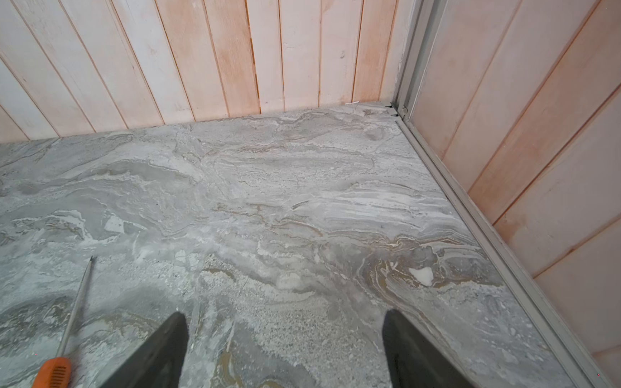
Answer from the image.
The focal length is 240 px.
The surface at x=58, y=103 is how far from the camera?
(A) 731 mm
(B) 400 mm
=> B
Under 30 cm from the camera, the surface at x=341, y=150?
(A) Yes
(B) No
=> B
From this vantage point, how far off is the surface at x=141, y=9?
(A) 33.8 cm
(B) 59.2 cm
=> A
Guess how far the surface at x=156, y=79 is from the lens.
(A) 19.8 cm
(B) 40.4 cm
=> B
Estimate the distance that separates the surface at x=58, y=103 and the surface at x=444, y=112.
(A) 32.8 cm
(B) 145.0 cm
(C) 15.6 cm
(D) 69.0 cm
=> D
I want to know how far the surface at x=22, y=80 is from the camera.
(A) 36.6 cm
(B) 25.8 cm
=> A
